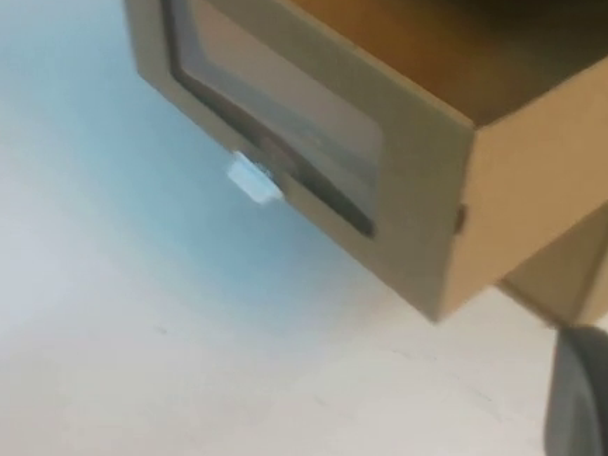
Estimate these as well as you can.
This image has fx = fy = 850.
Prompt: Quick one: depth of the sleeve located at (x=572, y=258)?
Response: not in the image

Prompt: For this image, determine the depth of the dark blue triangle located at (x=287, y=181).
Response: no dark blue triangle in view

Prompt: What's the camera's distance to pixel (x=445, y=439)?
Response: about 53.6 cm

Prompt: i need the depth for pixel (x=393, y=407)
Response: about 55.2 cm

